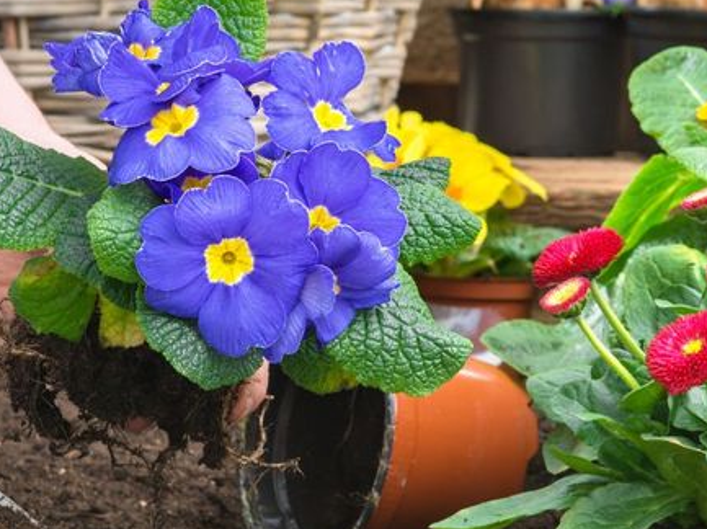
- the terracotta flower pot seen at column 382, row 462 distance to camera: 113.0 centimetres.
